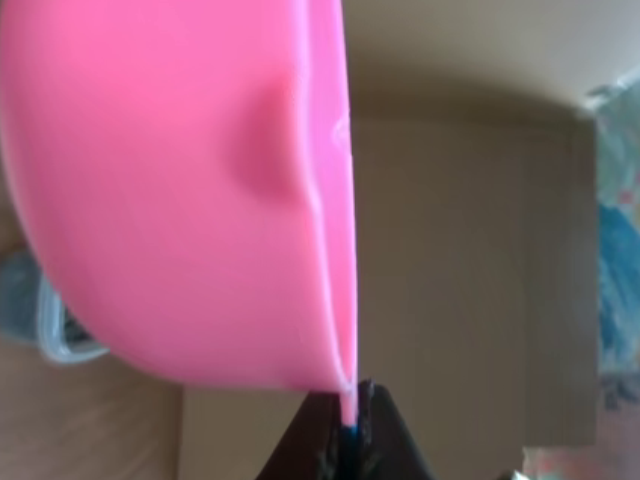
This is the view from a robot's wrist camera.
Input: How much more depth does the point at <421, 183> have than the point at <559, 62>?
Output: 23.6 cm
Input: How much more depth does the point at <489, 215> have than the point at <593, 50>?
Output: 27.5 cm
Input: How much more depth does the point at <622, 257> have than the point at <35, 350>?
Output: 207.9 cm
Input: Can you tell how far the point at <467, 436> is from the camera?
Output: 90.8 cm
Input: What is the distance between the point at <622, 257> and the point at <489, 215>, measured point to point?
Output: 211.3 cm
